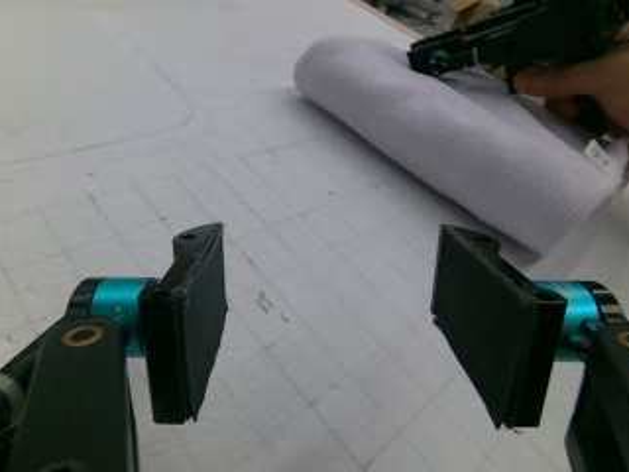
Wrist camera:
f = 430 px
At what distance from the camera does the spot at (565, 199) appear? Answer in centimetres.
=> It's roughly 21.1 centimetres from the lens.
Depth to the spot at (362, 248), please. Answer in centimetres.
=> It's 20.2 centimetres away.
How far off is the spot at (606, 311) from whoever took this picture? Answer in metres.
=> 0.078 metres, roughly.
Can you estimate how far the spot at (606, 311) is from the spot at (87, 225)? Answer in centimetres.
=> roughly 16.4 centimetres
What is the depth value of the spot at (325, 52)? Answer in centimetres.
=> It's 26.5 centimetres away.
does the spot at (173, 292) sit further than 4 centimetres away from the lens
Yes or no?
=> yes
